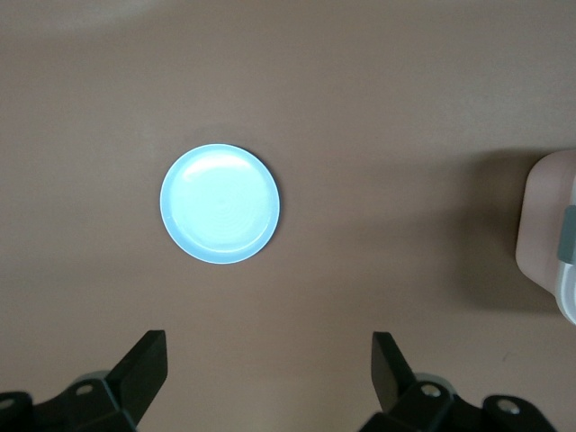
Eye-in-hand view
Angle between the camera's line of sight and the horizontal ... 80 deg
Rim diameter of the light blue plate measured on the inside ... 17.2 cm
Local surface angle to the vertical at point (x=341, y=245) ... 90 deg
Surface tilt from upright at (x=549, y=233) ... 9 deg
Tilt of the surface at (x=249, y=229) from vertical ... 86 deg
